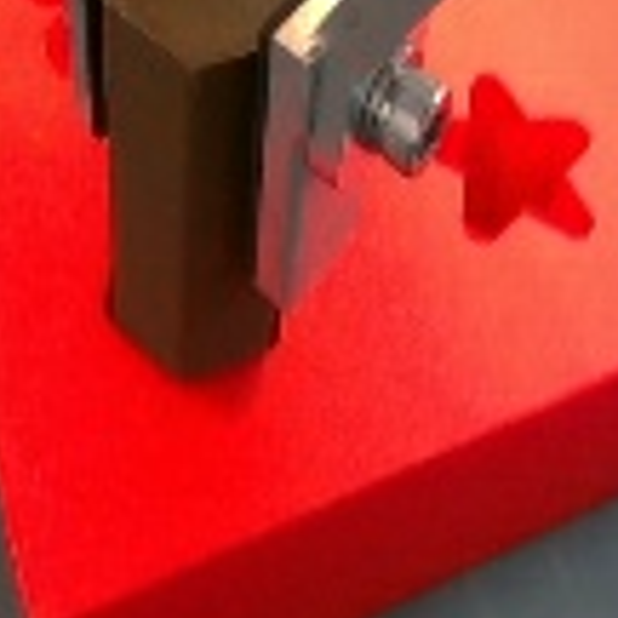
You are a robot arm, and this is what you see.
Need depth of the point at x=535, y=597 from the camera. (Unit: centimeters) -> 19.7 cm
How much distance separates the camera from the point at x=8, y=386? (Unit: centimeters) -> 14.6 cm
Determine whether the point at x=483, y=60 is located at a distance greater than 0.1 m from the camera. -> yes
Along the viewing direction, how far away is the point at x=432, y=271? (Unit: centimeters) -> 17.1 cm
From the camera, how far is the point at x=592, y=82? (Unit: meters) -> 0.203 m
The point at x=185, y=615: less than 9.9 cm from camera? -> no
